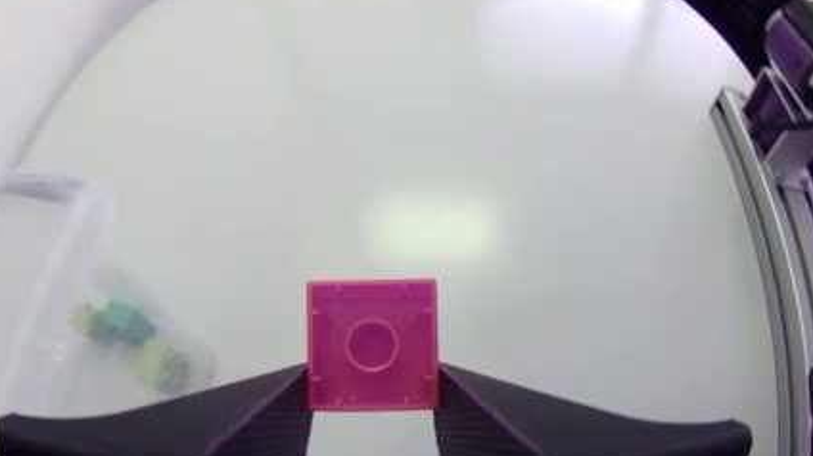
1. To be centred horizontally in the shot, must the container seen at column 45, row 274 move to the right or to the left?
Right.
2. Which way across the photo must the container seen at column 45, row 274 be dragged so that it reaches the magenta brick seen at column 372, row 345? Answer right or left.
Right.
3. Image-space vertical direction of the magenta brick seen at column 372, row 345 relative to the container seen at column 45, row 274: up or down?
Down.
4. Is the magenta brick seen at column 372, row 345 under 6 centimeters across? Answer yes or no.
Yes.
